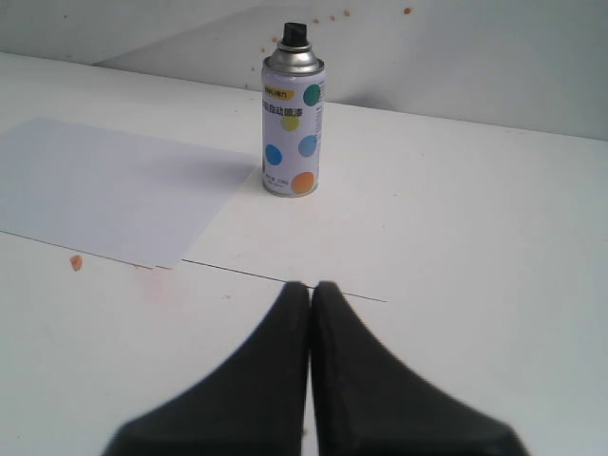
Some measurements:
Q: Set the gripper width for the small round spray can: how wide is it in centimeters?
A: 5.6 centimetres
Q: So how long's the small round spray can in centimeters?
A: 16.6 centimetres
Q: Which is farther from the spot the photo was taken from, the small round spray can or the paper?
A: the paper
